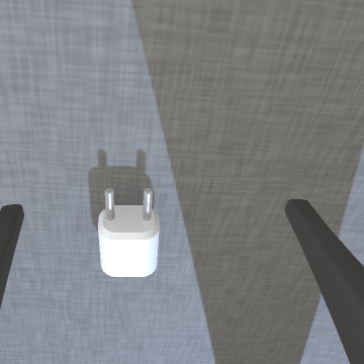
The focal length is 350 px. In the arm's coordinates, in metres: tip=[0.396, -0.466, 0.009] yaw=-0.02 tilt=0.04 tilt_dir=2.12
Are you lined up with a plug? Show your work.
Plug: pixel (128, 236)
Going straight down, the gripper lands at: (149, 132)
Gap right in the image ≈ -0.010 m
Gap up in the image ≈ -0.045 m
Image right, in the arm's axes = (cos(yaw), sin(yaw)) = (cos(-0.02), sin(-0.02)) = (1.000, -0.020)
Image up, in the arm's axes = (-sin(yaw), cos(yaw)) = (0.020, 1.000)
Move = gap right × image right + gap up × image up = -0.010 × (1.000, -0.020) + (-0.045) × (0.020, 1.000) = (-0.011, -0.045) m
Goal = tip + move = (0.396, -0.466) + (-0.011, -0.045) = (0.385, -0.511) m
Distance to move = √((-0.011)² + (-0.045)²) = 0.046 m
Lined up (within 0.02 m)? 0.046 ≥ 0.02, so no
